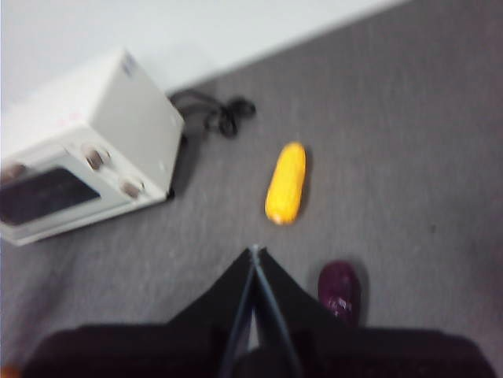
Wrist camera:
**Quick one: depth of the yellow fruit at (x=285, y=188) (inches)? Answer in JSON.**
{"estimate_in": 18.3}

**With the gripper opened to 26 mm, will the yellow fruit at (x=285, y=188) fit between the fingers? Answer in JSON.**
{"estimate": false}

